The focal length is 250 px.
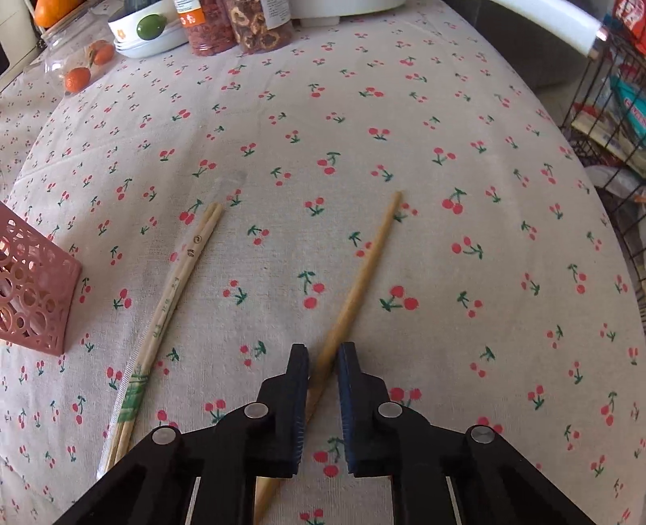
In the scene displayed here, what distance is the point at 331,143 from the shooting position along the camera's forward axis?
172 millimetres

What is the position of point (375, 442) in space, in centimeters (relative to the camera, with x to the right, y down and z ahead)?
(1.3, 4.5, 6.9)

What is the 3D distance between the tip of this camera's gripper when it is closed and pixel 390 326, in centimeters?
3.1

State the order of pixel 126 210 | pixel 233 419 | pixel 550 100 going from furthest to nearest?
pixel 550 100
pixel 126 210
pixel 233 419

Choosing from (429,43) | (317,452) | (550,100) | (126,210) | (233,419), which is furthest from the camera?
(550,100)

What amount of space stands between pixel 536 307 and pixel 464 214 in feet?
0.209

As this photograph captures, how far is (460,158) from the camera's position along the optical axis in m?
0.162

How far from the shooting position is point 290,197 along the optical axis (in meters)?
0.159

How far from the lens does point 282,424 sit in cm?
7.3

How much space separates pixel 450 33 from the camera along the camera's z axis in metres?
0.229

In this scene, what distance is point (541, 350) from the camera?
11.5 cm

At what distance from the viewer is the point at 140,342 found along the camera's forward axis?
0.134m

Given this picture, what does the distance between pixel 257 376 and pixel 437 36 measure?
1.138ft

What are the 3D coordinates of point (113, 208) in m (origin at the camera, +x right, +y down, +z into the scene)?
(-0.150, -0.045, 0.170)

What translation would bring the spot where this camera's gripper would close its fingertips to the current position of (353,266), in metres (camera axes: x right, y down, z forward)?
(0.012, -0.039, 0.012)

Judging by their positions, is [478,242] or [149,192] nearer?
[478,242]

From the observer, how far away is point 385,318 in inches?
5.15

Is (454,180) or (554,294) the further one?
(454,180)

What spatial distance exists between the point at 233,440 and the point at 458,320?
10.8cm

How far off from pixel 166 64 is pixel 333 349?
13.56 inches

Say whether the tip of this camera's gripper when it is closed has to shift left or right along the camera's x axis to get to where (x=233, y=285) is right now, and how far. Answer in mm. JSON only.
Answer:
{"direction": "left", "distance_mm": 46}

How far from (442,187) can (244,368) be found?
140 millimetres

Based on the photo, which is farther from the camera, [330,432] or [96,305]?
[96,305]

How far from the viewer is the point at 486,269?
0.135 m

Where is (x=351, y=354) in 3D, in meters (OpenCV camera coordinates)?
(0.011, 0.032, 0.111)

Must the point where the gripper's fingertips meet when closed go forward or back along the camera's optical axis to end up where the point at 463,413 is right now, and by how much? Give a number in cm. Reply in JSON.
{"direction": "back", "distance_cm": 1.9}

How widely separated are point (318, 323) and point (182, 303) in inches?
2.80
